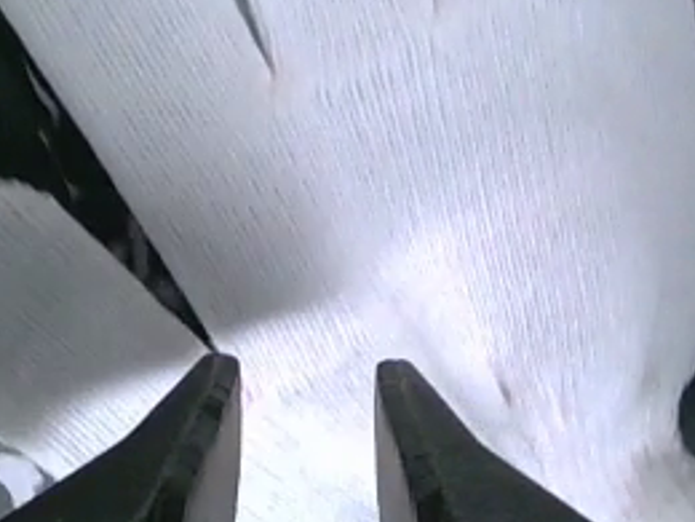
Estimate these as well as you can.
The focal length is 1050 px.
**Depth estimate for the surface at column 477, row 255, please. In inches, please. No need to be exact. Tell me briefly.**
Estimated at 7 inches.

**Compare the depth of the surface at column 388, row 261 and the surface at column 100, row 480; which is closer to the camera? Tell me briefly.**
Pretty sure it's the surface at column 100, row 480.

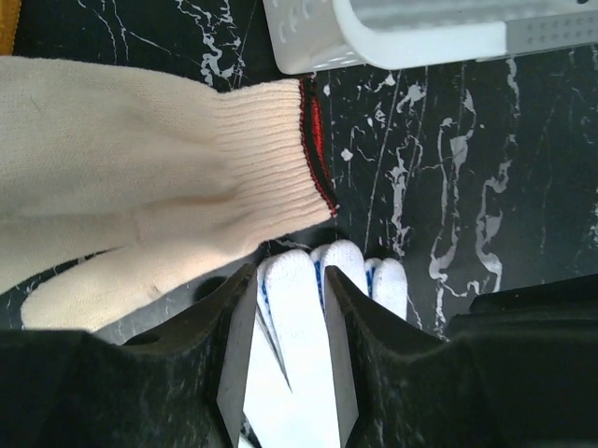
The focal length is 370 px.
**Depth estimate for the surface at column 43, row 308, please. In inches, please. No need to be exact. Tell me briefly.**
Estimated at 6 inches.

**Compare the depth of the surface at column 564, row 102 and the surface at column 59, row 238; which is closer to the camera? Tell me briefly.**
Pretty sure it's the surface at column 59, row 238.

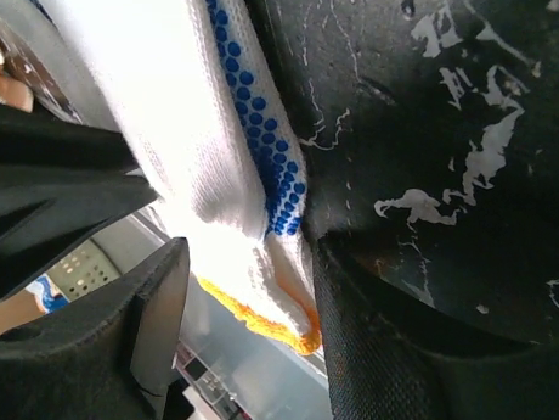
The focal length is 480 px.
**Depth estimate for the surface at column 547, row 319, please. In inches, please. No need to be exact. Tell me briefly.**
Estimated at 4 inches.

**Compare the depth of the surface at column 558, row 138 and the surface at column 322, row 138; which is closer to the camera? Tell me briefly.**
Pretty sure it's the surface at column 558, row 138.

